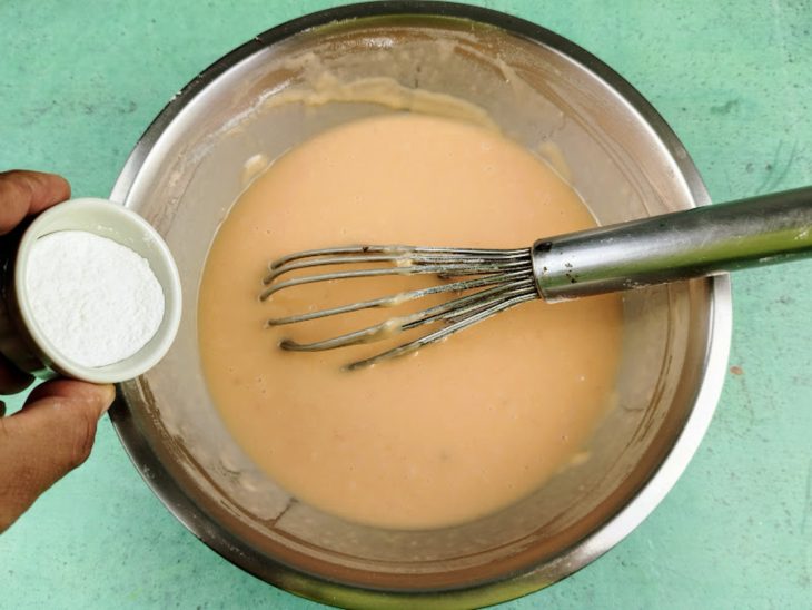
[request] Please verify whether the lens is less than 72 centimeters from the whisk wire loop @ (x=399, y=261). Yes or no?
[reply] Yes.
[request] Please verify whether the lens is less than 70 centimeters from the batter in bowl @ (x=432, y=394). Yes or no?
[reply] Yes.
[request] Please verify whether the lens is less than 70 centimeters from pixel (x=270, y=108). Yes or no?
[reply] Yes.
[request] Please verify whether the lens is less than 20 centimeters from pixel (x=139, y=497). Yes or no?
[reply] No.
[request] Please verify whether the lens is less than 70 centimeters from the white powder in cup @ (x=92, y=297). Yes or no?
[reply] Yes.
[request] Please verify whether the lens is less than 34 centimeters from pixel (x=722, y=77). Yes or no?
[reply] No.
